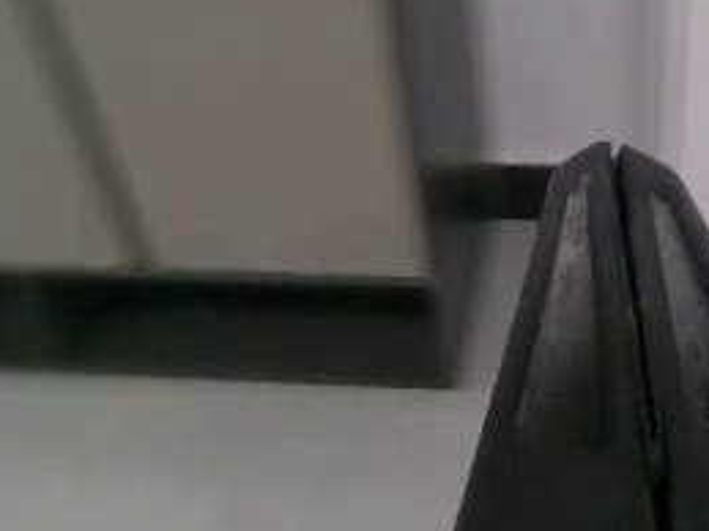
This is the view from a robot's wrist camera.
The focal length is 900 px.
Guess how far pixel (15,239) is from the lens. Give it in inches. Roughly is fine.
31 inches.
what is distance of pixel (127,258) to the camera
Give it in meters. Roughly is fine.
Depth: 0.76 meters.
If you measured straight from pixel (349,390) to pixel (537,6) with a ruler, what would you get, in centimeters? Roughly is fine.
The distance is about 39 centimeters.
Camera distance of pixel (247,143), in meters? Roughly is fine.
Maybe 0.65 meters.
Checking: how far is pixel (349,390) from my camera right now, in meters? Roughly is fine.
The camera is 0.82 meters from pixel (349,390).
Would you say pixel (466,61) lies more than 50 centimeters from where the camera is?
yes
